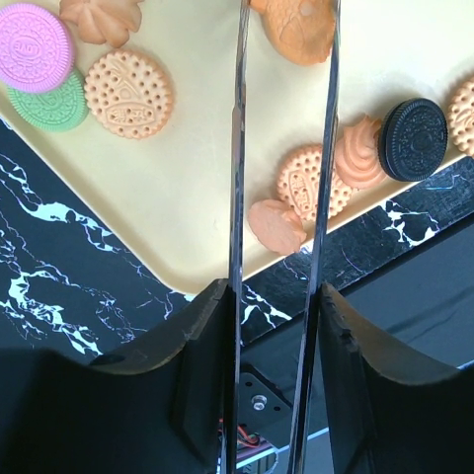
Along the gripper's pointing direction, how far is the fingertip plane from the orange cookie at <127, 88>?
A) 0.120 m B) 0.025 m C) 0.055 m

A

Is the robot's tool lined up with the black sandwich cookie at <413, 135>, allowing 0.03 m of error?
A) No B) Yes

A

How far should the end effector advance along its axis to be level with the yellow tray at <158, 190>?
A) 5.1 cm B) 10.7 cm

B

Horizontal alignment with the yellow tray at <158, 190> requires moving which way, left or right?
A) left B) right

A

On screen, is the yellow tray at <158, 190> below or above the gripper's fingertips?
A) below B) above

B

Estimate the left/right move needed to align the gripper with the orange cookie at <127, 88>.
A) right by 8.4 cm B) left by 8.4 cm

B

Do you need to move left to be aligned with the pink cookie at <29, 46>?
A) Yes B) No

A

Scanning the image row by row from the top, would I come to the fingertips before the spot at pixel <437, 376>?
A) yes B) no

A

